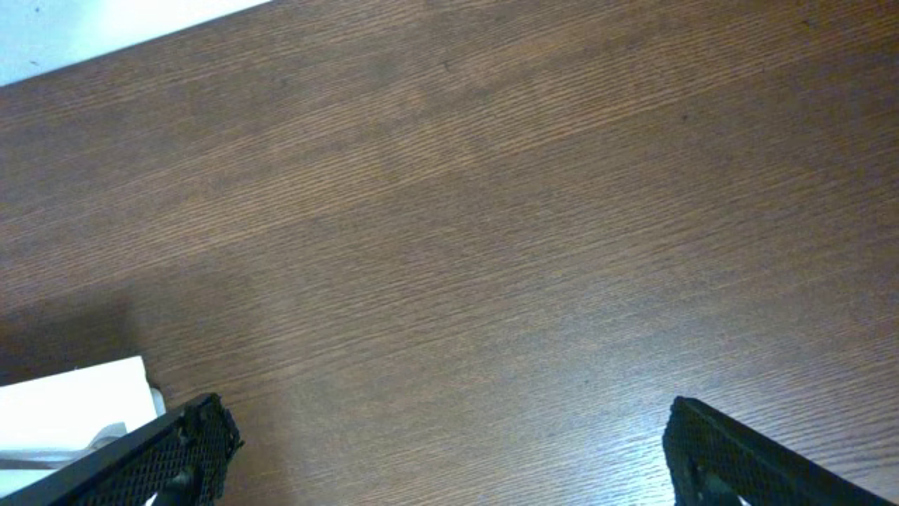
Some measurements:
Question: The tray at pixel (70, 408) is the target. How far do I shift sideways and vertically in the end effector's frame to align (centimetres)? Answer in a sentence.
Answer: To line the gripper up with the tray at pixel (70, 408) in its own frame, it should move 22.0 centimeters left and 12.2 centimeters down.

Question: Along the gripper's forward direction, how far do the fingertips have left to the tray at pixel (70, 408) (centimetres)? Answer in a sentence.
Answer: The axial distance from the jaws to the tray at pixel (70, 408) is 12.9 centimeters.

